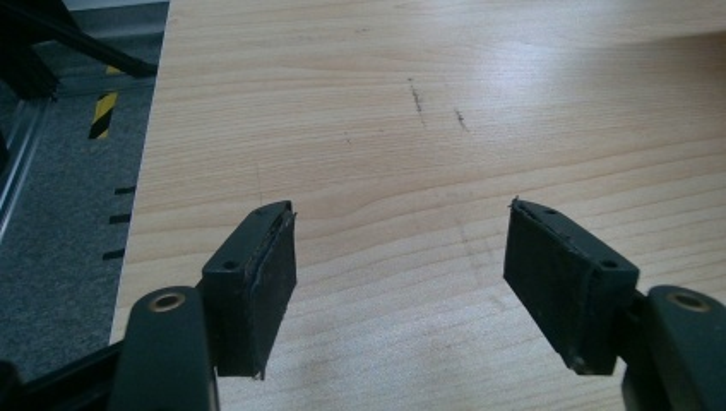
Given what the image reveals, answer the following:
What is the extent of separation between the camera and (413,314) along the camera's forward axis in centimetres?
16.0

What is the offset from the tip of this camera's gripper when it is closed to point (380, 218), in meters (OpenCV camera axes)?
(-0.001, -0.001, 0.075)

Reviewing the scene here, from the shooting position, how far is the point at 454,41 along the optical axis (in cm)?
27.3

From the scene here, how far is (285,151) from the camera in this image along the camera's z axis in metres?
0.21

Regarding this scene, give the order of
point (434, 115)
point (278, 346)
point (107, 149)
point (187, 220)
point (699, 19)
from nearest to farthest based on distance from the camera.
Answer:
point (278, 346) → point (187, 220) → point (434, 115) → point (699, 19) → point (107, 149)

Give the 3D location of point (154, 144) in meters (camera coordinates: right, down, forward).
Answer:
(-0.115, -0.034, 0.205)

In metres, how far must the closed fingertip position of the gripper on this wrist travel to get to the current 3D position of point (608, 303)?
0.06

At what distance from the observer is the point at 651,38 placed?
278 mm

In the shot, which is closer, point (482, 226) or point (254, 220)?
point (254, 220)

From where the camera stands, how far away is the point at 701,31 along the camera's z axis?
0.28 m

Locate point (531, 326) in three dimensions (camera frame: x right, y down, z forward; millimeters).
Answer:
(73, 53, 162)

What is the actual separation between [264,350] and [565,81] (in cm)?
26.1

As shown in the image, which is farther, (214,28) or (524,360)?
(214,28)

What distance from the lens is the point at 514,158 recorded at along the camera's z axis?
0.21 meters

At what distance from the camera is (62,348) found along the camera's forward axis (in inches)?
34.42

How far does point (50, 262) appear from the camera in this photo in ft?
3.27

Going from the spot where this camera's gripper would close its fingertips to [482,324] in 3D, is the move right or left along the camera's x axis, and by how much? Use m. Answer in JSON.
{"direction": "right", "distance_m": 0.042}

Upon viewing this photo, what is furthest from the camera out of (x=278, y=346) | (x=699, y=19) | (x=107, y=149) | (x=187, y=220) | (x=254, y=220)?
(x=107, y=149)

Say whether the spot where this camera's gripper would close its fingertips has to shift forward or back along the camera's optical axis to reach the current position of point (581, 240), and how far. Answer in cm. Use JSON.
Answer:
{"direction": "back", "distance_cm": 3.4}

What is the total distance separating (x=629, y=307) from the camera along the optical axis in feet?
0.23

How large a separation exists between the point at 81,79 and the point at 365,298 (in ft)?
5.87

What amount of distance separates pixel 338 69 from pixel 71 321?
40.78 inches

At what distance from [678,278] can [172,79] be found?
0.999 ft

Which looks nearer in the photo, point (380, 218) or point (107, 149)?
point (380, 218)

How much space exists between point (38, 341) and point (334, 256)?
1080mm

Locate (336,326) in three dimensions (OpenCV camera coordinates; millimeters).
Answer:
(-11, 50, 153)

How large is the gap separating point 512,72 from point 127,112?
149.3 centimetres
